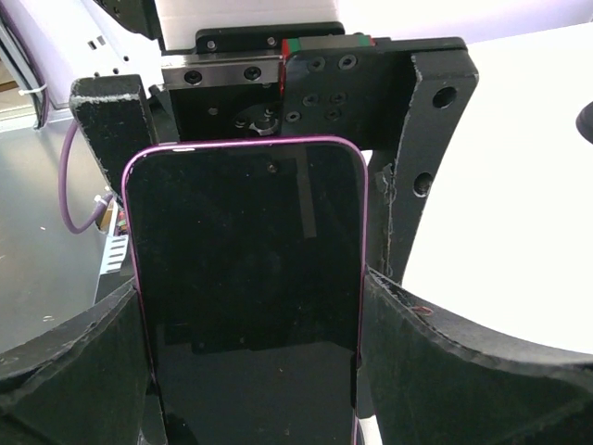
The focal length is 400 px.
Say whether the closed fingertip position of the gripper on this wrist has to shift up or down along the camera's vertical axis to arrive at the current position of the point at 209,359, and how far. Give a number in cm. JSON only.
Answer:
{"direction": "down", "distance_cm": 2.6}

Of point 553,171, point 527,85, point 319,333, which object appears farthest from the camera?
point 527,85

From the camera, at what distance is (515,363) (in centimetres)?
7.2

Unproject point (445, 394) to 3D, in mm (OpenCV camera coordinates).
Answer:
(33, 38, 91)

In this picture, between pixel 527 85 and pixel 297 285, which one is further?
pixel 527 85

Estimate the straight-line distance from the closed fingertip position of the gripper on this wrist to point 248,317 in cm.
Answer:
2.3

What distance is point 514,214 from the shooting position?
46.9cm

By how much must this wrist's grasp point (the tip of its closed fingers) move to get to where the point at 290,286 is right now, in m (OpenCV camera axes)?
(0.013, 0.001, -0.021)

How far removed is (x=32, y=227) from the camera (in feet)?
1.659

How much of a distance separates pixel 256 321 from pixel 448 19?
0.741 meters

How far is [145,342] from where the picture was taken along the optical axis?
0.383 feet

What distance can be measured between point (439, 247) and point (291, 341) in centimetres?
34.6

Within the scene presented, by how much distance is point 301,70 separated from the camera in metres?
0.130

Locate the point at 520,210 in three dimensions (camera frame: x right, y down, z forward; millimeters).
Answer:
(249, -13, 471)

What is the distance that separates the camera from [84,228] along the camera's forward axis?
48.0cm

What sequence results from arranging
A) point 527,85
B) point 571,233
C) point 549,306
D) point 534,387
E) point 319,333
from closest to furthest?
point 534,387
point 319,333
point 549,306
point 571,233
point 527,85

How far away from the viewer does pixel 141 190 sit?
0.358 feet

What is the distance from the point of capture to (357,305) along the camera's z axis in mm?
132

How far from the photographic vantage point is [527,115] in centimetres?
58.7

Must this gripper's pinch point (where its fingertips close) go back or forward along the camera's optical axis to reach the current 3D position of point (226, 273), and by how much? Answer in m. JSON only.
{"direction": "back", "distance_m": 0.026}

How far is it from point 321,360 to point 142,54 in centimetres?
36.7

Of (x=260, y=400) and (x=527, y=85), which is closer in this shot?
(x=260, y=400)

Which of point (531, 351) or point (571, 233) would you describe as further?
point (571, 233)

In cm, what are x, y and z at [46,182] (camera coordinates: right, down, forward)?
(-37.7, -6.1, 56.9)

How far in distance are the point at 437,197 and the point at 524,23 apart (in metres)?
0.463

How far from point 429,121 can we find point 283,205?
6.2 cm

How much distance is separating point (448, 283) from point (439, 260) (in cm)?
2.8
